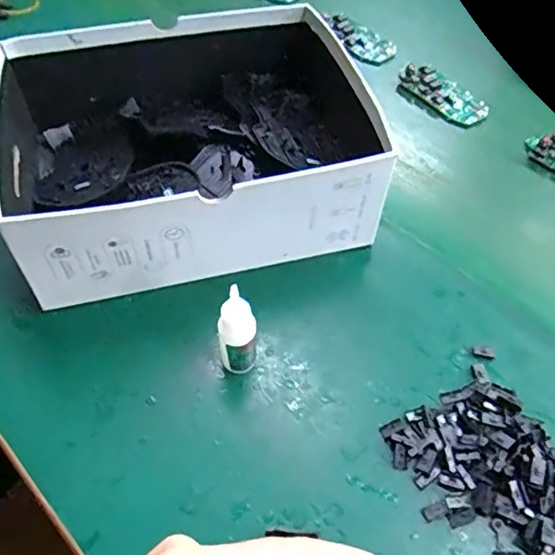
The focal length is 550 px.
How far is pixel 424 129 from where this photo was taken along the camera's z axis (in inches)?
20.39

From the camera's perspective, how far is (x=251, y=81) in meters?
0.450

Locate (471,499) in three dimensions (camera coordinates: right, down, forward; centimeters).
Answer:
(10.6, 12.1, 30.2)

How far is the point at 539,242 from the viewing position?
435 millimetres

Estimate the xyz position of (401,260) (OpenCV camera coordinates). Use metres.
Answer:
(0.091, -0.012, 0.407)

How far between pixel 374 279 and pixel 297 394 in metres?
0.108

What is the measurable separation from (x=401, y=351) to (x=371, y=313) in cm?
3.4

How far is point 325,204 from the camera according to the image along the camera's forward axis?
35.9 centimetres

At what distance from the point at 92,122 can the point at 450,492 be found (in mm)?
381

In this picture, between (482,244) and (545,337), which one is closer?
(545,337)

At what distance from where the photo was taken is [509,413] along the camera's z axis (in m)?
0.324

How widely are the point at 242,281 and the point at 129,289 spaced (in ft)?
0.252

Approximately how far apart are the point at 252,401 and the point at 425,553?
12.4cm

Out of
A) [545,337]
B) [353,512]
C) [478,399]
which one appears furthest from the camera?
[545,337]

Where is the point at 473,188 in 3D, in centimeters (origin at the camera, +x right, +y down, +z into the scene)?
(16.7, -7.6, 47.1)

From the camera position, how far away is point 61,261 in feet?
1.094

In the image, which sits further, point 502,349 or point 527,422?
point 502,349

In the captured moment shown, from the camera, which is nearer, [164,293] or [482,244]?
[164,293]

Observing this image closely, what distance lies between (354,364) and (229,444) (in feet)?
0.309

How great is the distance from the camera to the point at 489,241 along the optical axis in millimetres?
429

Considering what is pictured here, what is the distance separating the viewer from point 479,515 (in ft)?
0.981

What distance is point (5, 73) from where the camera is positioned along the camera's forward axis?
41.7 cm

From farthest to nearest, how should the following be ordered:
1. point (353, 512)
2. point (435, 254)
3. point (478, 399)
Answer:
1. point (435, 254)
2. point (478, 399)
3. point (353, 512)
